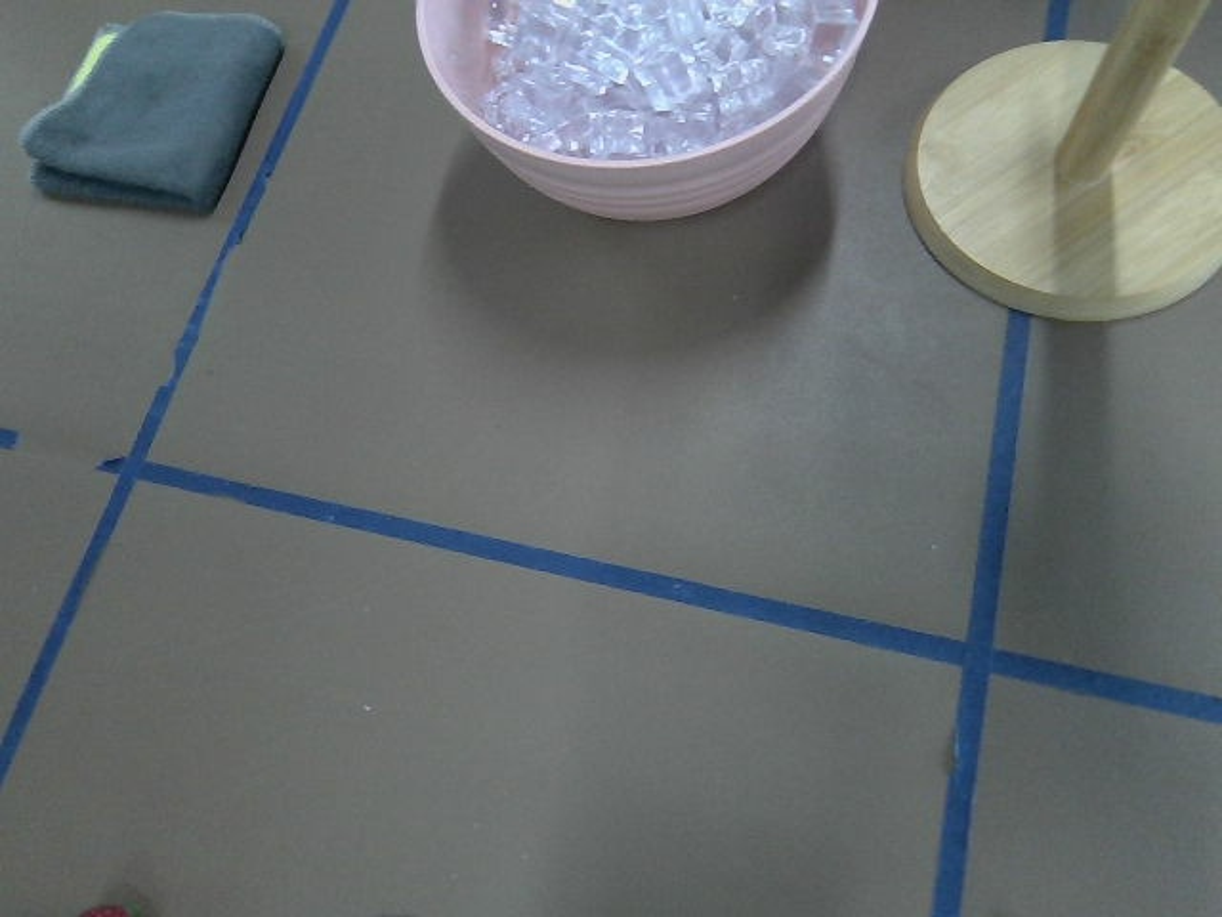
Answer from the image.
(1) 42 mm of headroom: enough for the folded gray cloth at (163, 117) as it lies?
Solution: yes
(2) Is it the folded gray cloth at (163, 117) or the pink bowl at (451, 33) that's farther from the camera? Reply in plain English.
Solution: The farther one is the folded gray cloth.
